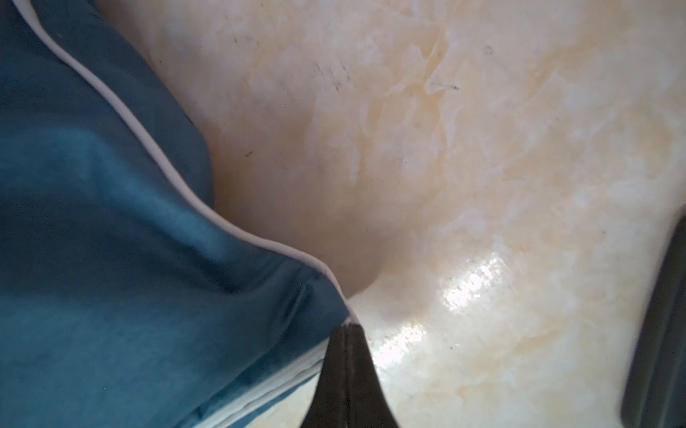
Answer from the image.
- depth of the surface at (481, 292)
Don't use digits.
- Twelve centimetres
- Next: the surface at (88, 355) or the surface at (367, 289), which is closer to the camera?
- The surface at (88, 355)
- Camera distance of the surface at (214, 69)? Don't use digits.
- Fifteen centimetres
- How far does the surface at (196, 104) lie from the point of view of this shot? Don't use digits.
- Fifteen centimetres
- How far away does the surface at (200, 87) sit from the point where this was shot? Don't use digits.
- Fifteen centimetres
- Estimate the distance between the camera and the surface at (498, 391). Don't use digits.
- Twelve centimetres
